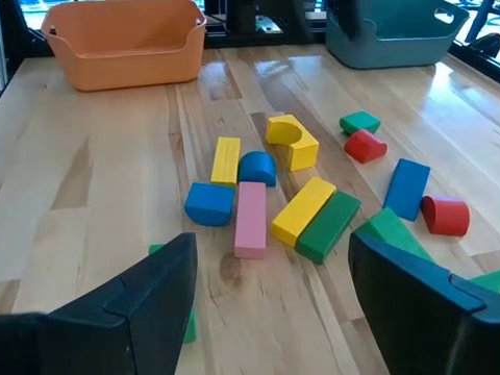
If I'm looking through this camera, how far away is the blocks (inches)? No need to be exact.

11

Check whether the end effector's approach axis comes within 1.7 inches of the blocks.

no

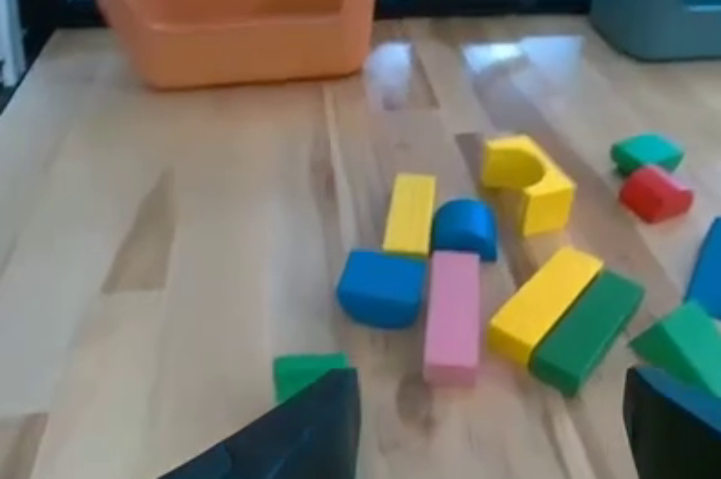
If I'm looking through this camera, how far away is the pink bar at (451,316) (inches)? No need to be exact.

11

